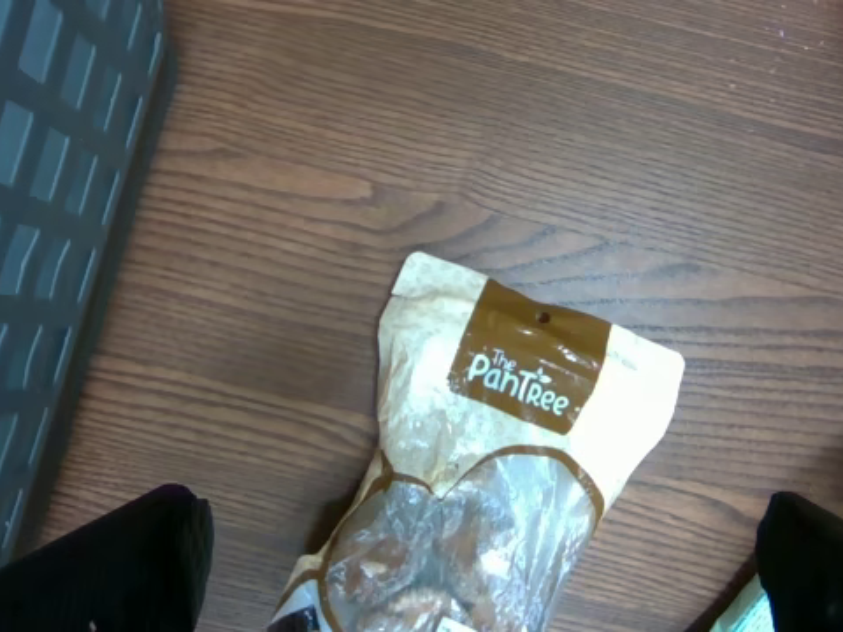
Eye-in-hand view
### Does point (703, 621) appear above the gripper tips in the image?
no

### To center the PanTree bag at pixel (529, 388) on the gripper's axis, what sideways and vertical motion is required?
right: 0.027 metres, down: 0.080 metres

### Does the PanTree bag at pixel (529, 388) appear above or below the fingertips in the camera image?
above

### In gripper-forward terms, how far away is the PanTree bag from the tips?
0.162 metres

